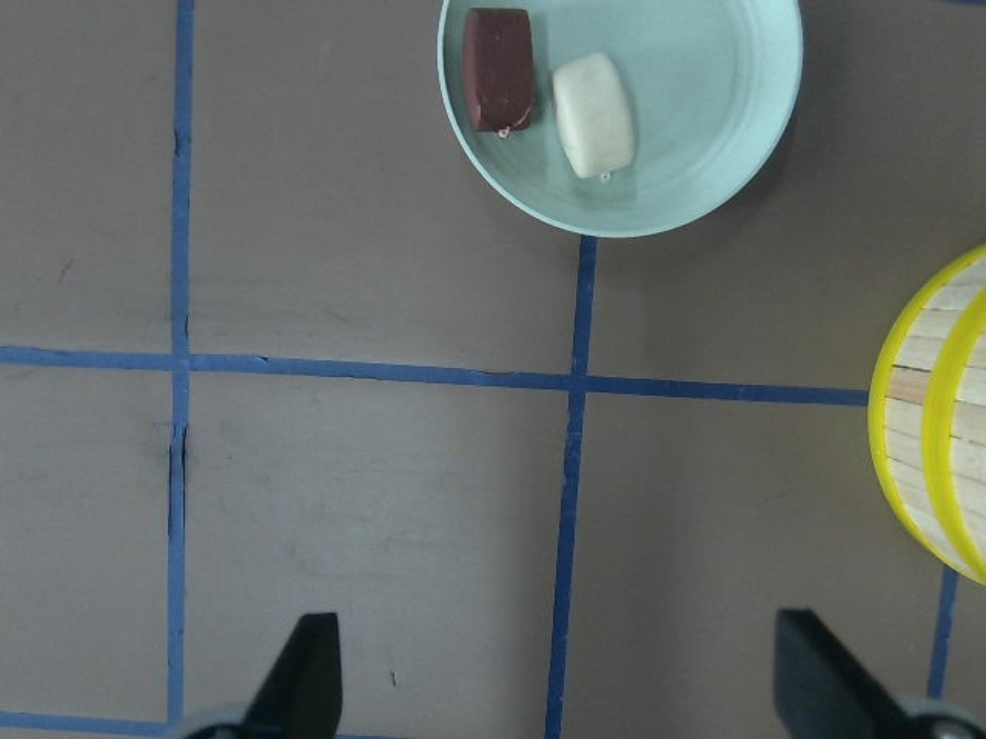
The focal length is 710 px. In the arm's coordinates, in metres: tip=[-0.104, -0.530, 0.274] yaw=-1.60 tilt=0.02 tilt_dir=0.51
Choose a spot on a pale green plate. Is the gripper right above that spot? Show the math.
Pale green plate: at (710, 68)
Where the gripper would land: (522, 425)
Offset right in the image ~ 0.110 m
Offset up in the image ~ 0.208 m
Image right, in the arm's axes = (cos(yaw), sin(yaw)) = (cos(-1.60), sin(-1.60)) = (-0.029, -1.000)
Image up, in the arm's axes = (-sin(yaw), cos(yaw)) = (1.000, -0.029)
Move = offset right * image right + offset up * image up = 0.110 * (-0.029, -1.000) + 0.208 * (1.000, -0.029) = (0.205, -0.116) m
Goal = tip + move = (-0.104, -0.530) + (0.205, -0.116) = (0.101, -0.646) m
Distance to move = sqrt(0.205**2 + (-0.116)**2) = 0.236 m
Lined up (within 0.02 m)? 0.236 >= 0.02, so no
